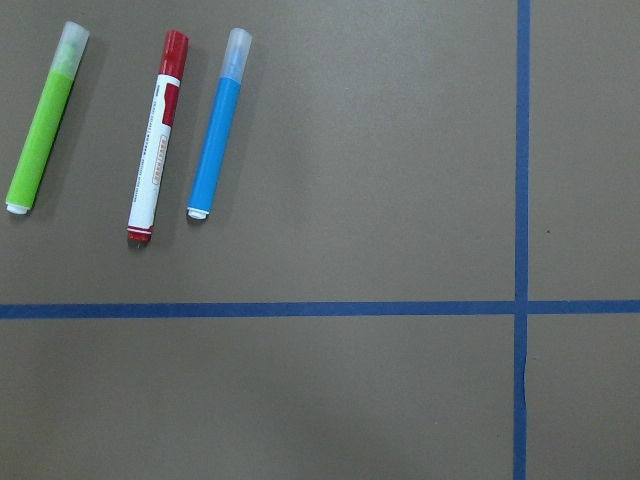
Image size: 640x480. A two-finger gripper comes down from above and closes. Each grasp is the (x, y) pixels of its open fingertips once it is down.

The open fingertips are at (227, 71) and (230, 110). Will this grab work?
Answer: No

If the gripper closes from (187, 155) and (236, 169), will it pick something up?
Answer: Yes

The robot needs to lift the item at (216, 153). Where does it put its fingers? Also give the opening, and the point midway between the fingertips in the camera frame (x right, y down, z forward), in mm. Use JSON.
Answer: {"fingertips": [[194, 119], [246, 132]], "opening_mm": 37, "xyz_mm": [-70, -79, 325]}

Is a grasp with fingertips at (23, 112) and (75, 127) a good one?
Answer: Yes

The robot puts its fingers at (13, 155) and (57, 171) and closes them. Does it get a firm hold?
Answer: Yes

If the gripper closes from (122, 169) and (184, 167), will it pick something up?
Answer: Yes

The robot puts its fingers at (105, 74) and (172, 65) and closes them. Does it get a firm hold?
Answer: No

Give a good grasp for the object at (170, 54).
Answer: [[133, 133], [186, 143]]

